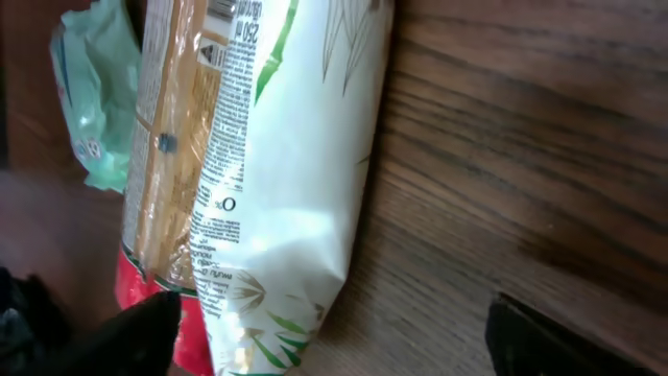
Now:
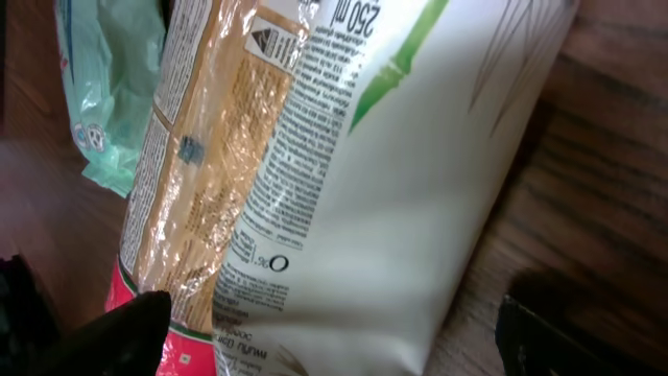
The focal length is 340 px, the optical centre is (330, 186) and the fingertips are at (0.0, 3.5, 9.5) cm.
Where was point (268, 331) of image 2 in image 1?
[230, 258]
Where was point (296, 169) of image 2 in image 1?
[228, 134]
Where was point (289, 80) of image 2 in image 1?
[220, 78]
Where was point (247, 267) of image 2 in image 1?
[208, 211]
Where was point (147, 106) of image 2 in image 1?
[132, 116]
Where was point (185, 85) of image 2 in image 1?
[157, 94]
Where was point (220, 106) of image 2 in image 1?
[185, 106]
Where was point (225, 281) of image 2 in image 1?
[196, 225]
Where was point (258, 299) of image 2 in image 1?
[220, 235]
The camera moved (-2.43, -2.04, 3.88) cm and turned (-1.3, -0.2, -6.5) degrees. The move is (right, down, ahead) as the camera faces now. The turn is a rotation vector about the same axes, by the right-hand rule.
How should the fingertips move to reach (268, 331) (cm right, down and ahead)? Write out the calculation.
Same point in image 1: (230, 258)
Lens distortion: small
Corrected for the turn = (230, 258) rotated by (1.3, 0.2, 6.5) degrees = (225, 238)
Disparity in y = 238 - 331 = -93 px
Pixels from centre = 238 - 186 = 52 px
Depth = (focal length * move down - pixels from centre * move ahead) / disparity = (340 * (-2.04) - 52 * 3.88) / (-93) = (-693.6 - 201.76) / (-93) = -895.36 / (-93) = 9.6 cm
Right of the camera = (x - centre x) * depth / focal length = (268 - 330) * 9.6 / 340 = -1.8 cm
Down from the camera = (y - centre y) * depth / focal length = (331 - 186) * 9.6 / 340 = 4.1 cm
Offset = (right, down, depth) - fingertips = (-1.8, 4.1, 9.6) - (0.0, 3.5, 9.5) = (-1.8, 0.6, 0.1) cm
Would the fingertips close on that exact spot? yes
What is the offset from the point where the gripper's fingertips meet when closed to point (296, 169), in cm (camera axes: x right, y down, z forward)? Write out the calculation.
Same point in image 1: (228, 134)
Lens distortion: small
Corrected for the turn = (228, 134) rotated by (1.3, 0.2, 6.5) degrees = (236, 115)
Disparity in x = 236 - 296 = -60 px
Pixels from centre = 236 - 330 = -94 px
Depth = (focal length * move right - pixels from centre * move ahead) / disparity = (340 * (-2.43) - (-94) * 3.88) / (-60) = (-826.2 - (-364.72)) / (-60) = -461.48 / (-60) = 7.7 cm
Right of the camera = (x - centre x) * depth / focal length = (296 - 330) * 7.7 / 340 = -0.8 cm
Down from the camera = (y - centre y) * depth / focal length = (169 - 186) * 7.7 / 340 = -0.4 cm
Offset = (right, down, depth) - fingertips = (-0.8, -0.4, 7.7) - (0.0, 3.5, 9.5) = (-0.8, -3.9, -1.8) cm
Would the fingertips close on that exact spot? no
